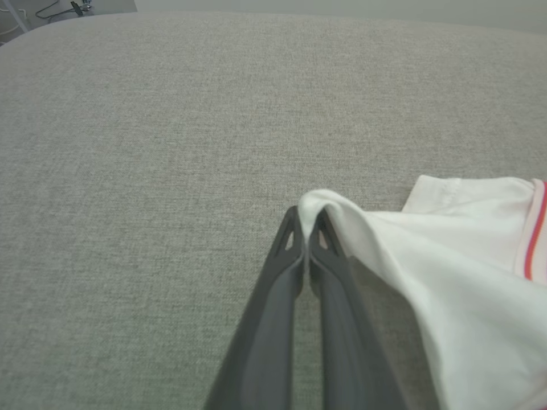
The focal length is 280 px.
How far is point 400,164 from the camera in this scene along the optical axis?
152mm

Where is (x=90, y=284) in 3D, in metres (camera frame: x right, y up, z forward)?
(-0.080, -0.035, 0.126)

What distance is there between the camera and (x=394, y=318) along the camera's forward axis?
111 mm

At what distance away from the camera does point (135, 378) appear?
4.21 inches

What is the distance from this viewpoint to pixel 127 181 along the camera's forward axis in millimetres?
154

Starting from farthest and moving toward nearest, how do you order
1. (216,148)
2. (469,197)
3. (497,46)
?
(497,46), (216,148), (469,197)

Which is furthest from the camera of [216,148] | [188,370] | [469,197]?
[216,148]

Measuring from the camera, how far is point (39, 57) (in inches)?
9.76

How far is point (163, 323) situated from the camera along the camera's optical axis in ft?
0.38

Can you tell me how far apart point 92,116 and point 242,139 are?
0.345 ft

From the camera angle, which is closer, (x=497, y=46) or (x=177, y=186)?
(x=177, y=186)

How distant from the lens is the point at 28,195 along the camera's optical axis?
154 millimetres

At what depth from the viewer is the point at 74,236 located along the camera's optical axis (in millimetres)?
138

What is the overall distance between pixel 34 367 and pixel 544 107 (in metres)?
0.33

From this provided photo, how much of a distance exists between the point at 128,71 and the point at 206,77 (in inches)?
2.52

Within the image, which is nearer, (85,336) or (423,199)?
(85,336)

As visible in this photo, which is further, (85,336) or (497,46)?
(497,46)

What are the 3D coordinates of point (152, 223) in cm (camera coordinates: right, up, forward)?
(-5.9, -0.9, 14.0)

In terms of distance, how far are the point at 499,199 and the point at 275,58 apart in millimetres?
184

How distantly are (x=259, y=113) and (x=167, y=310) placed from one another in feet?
0.41

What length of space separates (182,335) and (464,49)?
309mm

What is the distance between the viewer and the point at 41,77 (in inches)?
8.82

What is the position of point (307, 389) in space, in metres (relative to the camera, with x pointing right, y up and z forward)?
(0.012, -0.068, 0.102)
